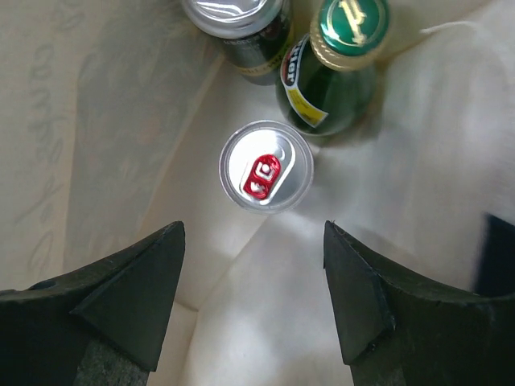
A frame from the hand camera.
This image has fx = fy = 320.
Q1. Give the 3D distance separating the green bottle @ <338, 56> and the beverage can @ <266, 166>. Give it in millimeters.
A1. About 72 mm apart.

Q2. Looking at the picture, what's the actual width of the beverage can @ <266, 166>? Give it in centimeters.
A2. Best guess: 5.2 cm.

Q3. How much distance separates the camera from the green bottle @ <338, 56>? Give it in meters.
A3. 0.115 m.

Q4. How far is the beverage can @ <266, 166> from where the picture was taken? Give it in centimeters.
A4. That's 17.2 cm.

